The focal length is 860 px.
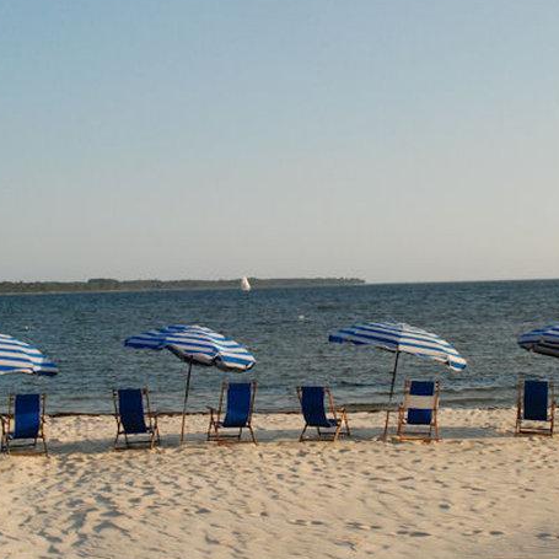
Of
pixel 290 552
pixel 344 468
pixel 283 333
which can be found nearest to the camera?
pixel 290 552

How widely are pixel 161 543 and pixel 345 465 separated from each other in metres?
3.65

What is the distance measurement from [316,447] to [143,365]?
61.0ft

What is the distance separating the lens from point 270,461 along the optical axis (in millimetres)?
10448

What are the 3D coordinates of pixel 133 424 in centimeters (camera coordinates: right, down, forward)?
(-193, 191, 1137)

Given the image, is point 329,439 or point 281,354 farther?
point 281,354

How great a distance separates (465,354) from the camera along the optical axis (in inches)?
1249

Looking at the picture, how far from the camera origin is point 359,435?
12465 mm

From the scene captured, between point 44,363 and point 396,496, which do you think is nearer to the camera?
point 396,496

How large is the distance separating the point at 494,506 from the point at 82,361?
26.3 m

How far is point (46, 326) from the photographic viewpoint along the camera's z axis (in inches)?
2336

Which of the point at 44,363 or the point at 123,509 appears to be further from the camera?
the point at 44,363

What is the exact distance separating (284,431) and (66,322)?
2048 inches

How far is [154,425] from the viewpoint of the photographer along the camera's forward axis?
39.5ft

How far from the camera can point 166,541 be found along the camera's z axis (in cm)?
692

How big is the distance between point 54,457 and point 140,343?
1.82 m

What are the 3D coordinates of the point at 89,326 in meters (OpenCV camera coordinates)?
(-12.52, 3.08, 56.89)

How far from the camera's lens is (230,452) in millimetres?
11183

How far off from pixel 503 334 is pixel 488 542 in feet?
116

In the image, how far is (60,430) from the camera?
14210 millimetres

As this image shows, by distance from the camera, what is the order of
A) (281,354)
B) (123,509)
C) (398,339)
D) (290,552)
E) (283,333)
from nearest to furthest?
(290,552) → (123,509) → (398,339) → (281,354) → (283,333)

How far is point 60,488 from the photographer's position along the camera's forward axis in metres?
9.12

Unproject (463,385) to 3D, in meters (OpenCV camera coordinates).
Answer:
(4.81, 2.76, 22.29)
